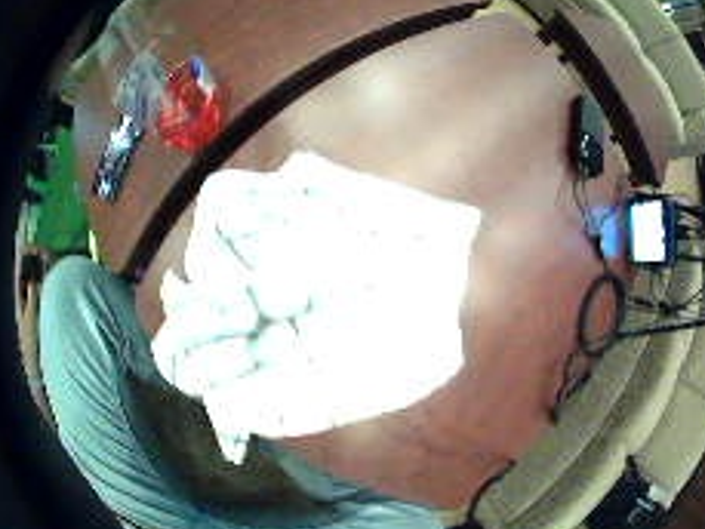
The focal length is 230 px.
distance camera the spot at 503,395
a) 1.7 inches
b) 10.2 inches
c) 3.1 inches
d) 5.6 inches
b
Quick check: how far is the spot at 429,192 from the spot at 506,179?
a) 4.3 inches
b) 1.2 inches
c) 2.2 inches
d) 0.6 inches
a
From where this photo was taken, how far away is the spot at 444,173?
a) 9.1 inches
b) 5.0 inches
c) 2.8 inches
a
Straight-line distance, the spot at 349,149 to the spot at 444,173?
a) 2.6 inches
b) 4.2 inches
c) 6.8 inches
d) 11.0 inches
b
the spot at 478,155 further than 17 inches from cam
a) Yes
b) No
b
What is the direct line distance between the spot at 478,155 and the spot at 503,395?
a) 12.7 inches
b) 45.1 inches
c) 23.9 inches
a
